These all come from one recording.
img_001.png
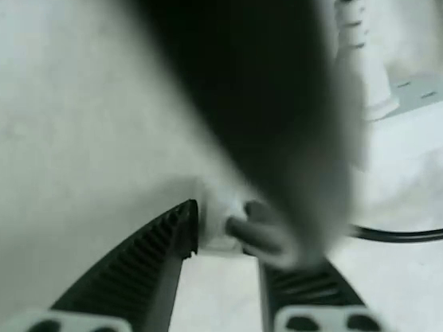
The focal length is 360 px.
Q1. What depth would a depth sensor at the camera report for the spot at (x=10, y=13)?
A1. Roughly 13.0 centimetres

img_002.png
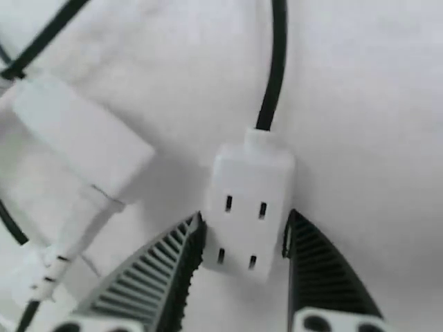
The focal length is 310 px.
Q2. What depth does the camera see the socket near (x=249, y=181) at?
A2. Roughly 11.5 centimetres

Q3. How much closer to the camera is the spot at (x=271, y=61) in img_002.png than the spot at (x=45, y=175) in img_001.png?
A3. 2.1 centimetres

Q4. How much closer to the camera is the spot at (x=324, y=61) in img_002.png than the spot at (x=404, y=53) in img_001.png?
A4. 2.7 centimetres

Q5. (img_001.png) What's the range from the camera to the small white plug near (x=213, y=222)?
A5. Roughly 13.4 centimetres

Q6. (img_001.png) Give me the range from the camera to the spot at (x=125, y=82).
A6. Roughly 13.7 centimetres

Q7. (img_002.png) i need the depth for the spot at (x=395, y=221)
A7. Roughly 13.0 centimetres

